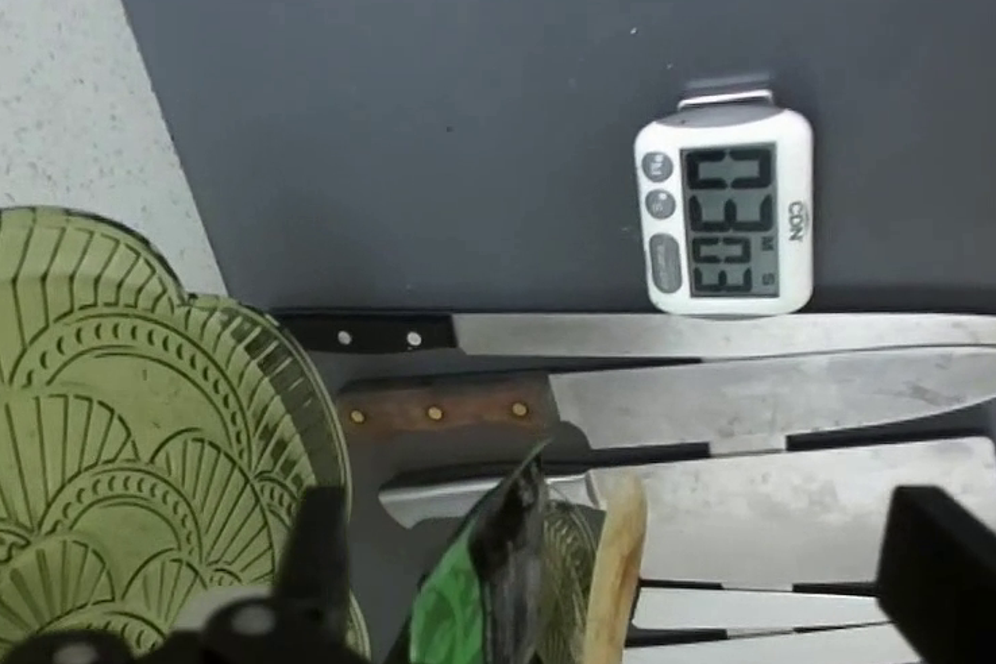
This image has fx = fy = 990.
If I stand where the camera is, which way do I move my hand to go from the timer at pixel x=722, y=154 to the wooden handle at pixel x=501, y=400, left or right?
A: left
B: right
A
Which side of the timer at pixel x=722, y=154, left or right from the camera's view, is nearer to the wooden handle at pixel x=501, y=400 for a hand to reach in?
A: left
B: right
A
